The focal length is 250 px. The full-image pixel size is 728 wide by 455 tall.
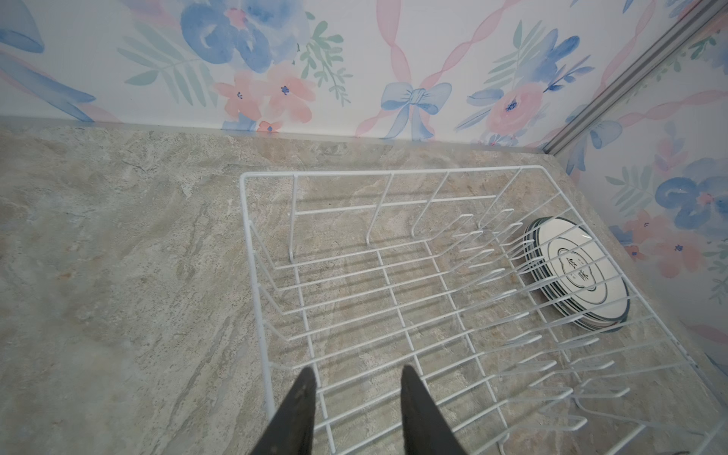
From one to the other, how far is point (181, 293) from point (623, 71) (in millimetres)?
940

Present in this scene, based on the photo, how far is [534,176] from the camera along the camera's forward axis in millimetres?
610

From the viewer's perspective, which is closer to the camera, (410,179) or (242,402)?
(242,402)

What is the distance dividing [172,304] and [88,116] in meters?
0.295

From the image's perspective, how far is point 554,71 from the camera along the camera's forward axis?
52.2cm

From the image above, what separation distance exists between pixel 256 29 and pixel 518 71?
1.568 feet

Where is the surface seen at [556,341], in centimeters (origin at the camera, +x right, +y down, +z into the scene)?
(30.3, 15.4, 38.8)

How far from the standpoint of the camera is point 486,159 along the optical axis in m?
0.583

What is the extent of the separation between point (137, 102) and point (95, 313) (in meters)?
0.270

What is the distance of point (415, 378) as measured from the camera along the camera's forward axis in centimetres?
8.5

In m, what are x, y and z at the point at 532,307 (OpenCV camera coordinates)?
(0.264, 0.105, 0.386)

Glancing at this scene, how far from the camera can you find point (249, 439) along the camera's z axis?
0.759ft

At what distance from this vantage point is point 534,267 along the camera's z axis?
419 mm

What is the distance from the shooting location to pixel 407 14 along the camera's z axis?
36.3 centimetres

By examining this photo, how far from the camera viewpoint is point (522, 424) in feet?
1.030

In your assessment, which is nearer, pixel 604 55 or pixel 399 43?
pixel 399 43

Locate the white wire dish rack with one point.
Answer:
(393,176)

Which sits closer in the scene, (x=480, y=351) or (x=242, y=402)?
(x=242, y=402)
